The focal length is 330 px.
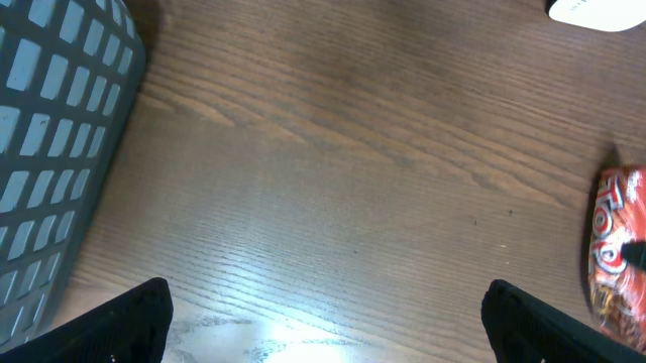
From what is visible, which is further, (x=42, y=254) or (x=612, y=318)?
(x=612, y=318)

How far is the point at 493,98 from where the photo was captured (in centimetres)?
33.1

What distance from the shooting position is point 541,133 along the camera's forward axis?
333mm

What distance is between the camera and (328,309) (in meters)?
0.33

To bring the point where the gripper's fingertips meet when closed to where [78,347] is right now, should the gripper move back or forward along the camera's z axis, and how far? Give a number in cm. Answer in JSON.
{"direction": "back", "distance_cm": 3.0}

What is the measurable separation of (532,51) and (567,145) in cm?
10.3

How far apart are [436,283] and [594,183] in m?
0.20

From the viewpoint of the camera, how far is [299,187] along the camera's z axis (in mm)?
324

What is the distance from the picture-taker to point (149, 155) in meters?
0.32

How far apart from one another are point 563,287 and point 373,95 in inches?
10.99

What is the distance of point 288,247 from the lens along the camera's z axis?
32.4cm

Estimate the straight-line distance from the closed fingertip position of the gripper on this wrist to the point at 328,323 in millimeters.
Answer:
255

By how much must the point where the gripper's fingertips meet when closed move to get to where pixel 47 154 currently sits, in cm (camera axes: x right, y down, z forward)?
(-18.1, -5.2, 11.7)

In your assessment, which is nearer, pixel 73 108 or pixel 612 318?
pixel 73 108

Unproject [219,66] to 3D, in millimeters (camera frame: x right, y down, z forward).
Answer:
(-104, -114, 319)

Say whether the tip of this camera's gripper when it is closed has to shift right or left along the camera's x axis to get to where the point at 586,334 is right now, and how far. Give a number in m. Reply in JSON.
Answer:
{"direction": "right", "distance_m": 0.051}

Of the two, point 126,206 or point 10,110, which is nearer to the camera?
point 10,110

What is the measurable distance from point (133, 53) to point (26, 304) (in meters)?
0.22

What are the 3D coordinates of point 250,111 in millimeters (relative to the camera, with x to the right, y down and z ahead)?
(-73, -69, 321)

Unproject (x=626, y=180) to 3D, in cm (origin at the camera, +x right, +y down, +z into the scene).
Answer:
(28.6, -0.1, 30.8)

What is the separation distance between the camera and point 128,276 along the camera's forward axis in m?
0.32

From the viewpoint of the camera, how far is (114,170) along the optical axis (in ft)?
1.04

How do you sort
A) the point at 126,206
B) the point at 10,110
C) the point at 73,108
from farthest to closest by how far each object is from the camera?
the point at 126,206
the point at 73,108
the point at 10,110

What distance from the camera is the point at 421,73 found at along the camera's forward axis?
327 mm

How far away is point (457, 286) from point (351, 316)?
112 mm

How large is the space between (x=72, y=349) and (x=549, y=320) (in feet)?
0.32

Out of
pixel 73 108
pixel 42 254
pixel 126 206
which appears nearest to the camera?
pixel 73 108
